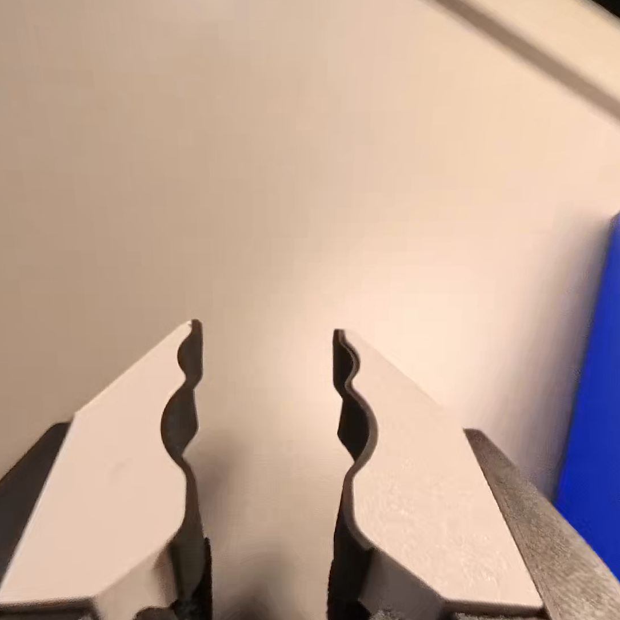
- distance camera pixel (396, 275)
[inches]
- Roughly 9.6 in
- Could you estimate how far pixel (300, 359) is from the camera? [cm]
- Roughly 19.6 cm
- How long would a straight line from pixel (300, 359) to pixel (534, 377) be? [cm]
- Roughly 12.3 cm
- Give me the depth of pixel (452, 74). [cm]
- Roughly 37.1 cm
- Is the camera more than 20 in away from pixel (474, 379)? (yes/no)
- No
